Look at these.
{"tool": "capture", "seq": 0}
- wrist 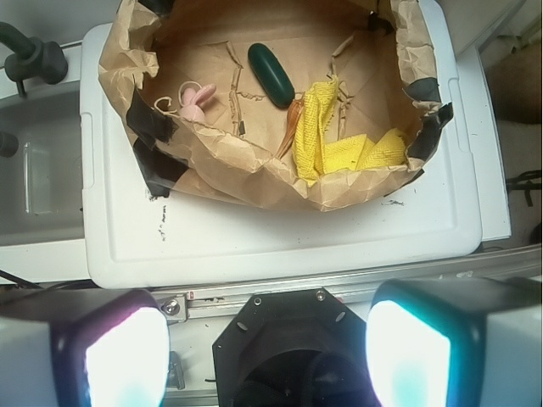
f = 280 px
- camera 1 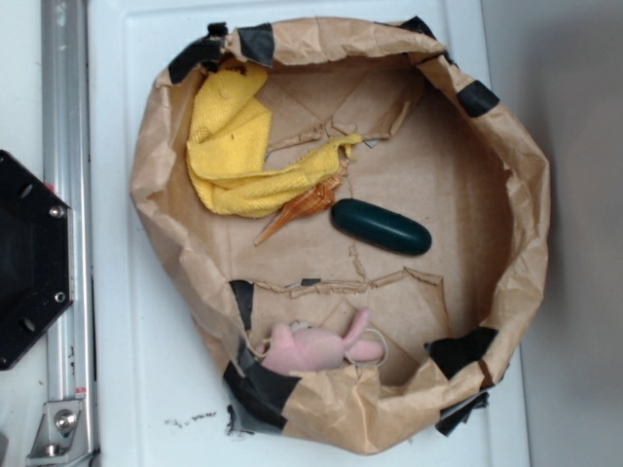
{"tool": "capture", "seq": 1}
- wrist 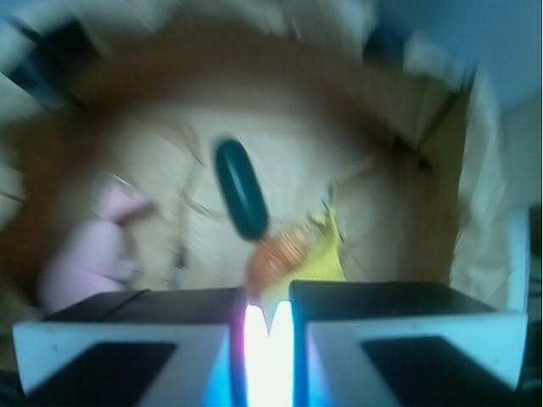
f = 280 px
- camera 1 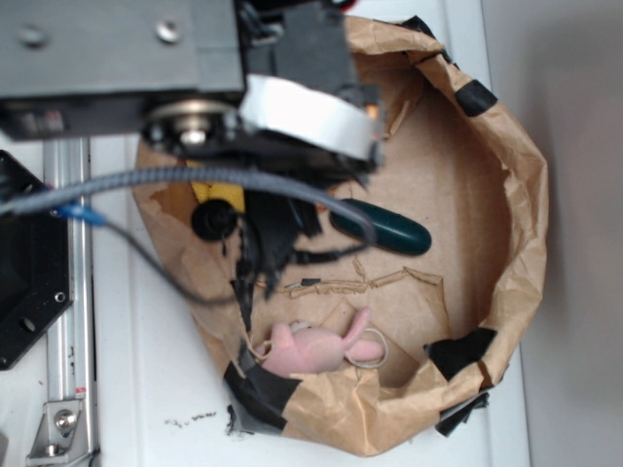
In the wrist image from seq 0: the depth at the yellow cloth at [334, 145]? It's roughly 288 mm from the lens.
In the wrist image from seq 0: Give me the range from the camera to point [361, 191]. About 191 mm.
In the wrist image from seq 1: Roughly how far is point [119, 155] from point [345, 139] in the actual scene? Just about 190 mm.
